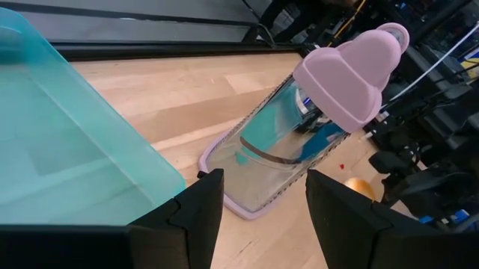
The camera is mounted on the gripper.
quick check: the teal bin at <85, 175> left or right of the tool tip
left

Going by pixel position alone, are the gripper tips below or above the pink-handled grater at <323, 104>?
below

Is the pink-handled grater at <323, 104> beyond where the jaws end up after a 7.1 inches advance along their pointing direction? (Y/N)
N

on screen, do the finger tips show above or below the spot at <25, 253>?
above

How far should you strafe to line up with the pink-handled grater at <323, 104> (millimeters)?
right 58 millimeters

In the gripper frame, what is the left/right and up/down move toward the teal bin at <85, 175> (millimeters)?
left 172 millimeters, down 66 millimeters

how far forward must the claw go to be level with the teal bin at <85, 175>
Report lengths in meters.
0.123 meters

